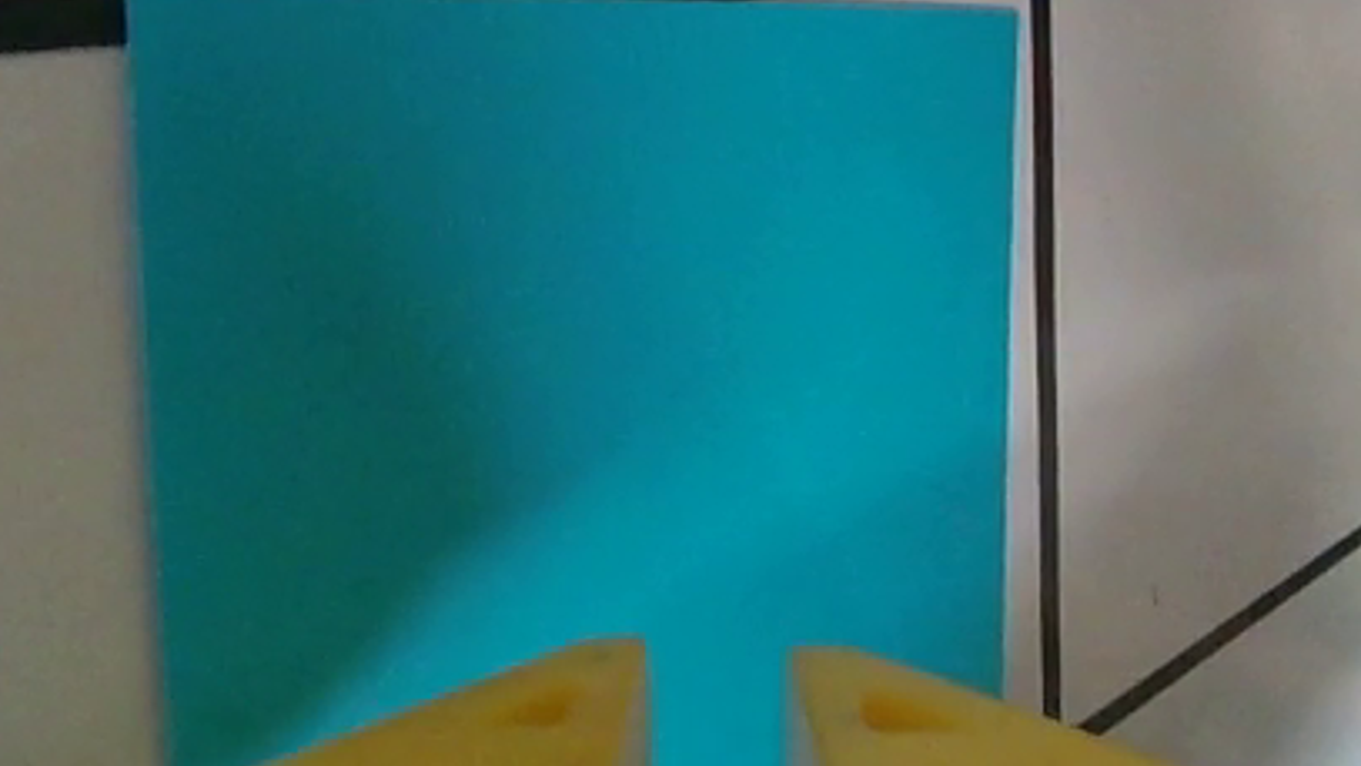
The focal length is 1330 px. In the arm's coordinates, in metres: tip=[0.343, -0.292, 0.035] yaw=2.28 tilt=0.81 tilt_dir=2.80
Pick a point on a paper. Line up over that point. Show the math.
Paper: pixel (566, 352)
Spot straight below the gripper: (515, 610)
Gap right in the picture ≈ 0.005 m
Gap up in the picture ≈ 0.022 m
Picture right, in the arm's axes = (cos(yaw), sin(yaw)) = (cos(2.28), sin(2.28)) = (-0.651, 0.759)
Picture up, in the arm's axes = (-sin(yaw), cos(yaw)) = (-0.759, -0.651)
Move = gap right × picture right + gap up × picture up = 0.005 × (-0.651, 0.759) + 0.022 × (-0.759, -0.651) = (-0.020, -0.011) m
Target = tip + move = (0.343, -0.292) + (-0.020, -0.011) = (0.323, -0.303) m
Length of the move = √((-0.020)² + (-0.011)²) = 0.023 m
Lined up before the move (within 0.02 m)? 0.023 ≥ 0.02, so no
